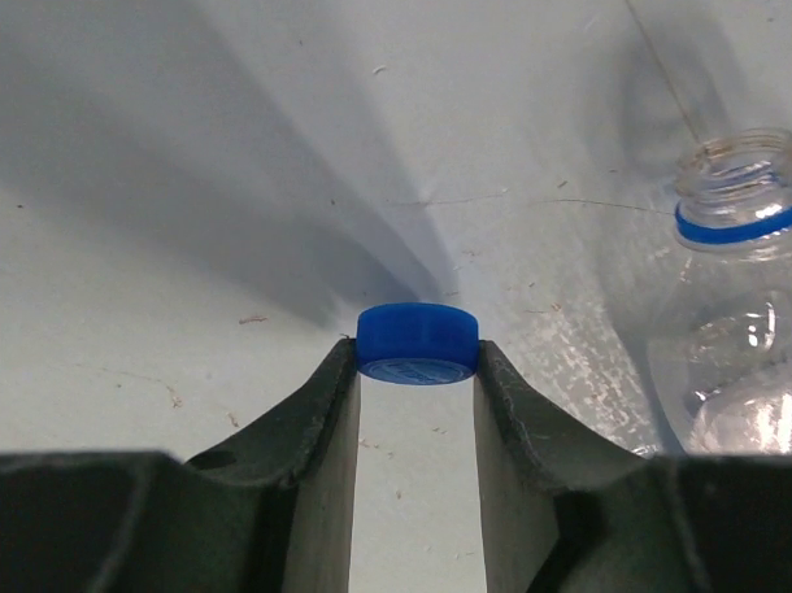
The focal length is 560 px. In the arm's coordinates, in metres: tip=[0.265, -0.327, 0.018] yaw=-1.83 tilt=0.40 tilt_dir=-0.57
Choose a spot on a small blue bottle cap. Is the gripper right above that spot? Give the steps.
Small blue bottle cap: pixel (417, 345)
Spot straight below the gripper: (421, 349)
Offset right in the image ≈ -0.003 m
Offset up in the image ≈ 0.014 m
Image right, in the arm's axes = (cos(yaw), sin(yaw)) = (cos(-1.83), sin(-1.83)) = (-0.256, -0.967)
Image up, in the arm's axes = (-sin(yaw), cos(yaw)) = (0.967, -0.256)
Move = offset right · image right + offset up · image up = -0.003 · (-0.256, -0.967) + 0.014 · (0.967, -0.256) = (0.014, -0.001) m
Goal = tip + move = (0.265, -0.327) + (0.014, -0.001) = (0.279, -0.328) m
Length of the move = √(0.014² + (-0.001)²) = 0.014 m
Lined up (within 0.02 m)? 0.014 < 0.02, so yes
